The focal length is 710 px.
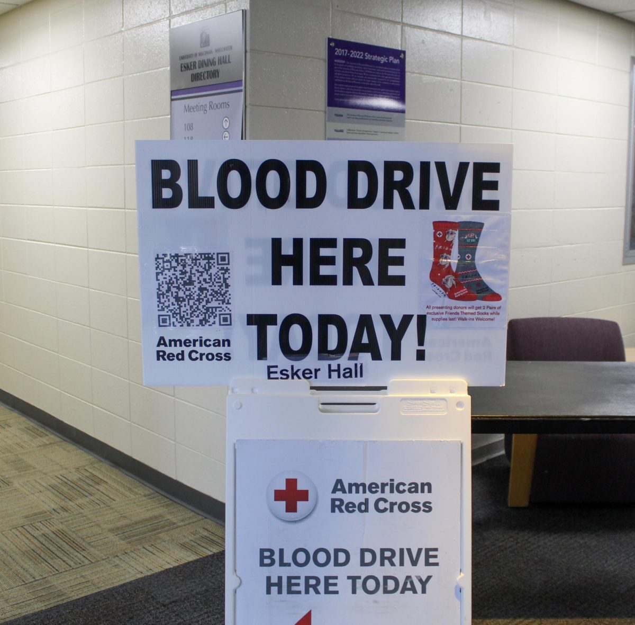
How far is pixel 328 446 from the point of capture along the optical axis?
1249mm

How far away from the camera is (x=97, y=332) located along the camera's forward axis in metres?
3.70

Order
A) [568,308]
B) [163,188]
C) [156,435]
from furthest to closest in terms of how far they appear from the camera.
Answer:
[568,308] > [156,435] > [163,188]

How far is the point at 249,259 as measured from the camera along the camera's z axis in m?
1.25

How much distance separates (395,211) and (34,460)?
3.18 m

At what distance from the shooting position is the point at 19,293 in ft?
14.5

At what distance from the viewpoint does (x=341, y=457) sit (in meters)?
1.25

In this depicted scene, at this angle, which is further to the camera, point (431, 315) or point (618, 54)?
point (618, 54)

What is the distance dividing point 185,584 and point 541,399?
1.40 metres

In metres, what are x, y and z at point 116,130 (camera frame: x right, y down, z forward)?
(-0.94, -0.86, 3.36)

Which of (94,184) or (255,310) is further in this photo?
(94,184)

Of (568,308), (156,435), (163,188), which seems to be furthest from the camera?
(568,308)

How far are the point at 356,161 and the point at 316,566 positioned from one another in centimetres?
71

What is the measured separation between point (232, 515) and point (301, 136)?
179 cm

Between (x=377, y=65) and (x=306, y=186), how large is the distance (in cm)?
185

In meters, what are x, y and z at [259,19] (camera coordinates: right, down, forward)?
(-0.21, -1.05, 2.57)

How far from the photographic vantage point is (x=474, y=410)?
6.98 feet

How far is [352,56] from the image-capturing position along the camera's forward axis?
281cm

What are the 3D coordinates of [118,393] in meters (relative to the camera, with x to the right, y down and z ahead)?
(-1.00, 0.41, 3.60)

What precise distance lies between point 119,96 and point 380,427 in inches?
103

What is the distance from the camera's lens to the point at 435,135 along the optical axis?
10.6 ft

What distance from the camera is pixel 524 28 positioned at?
3.56 meters
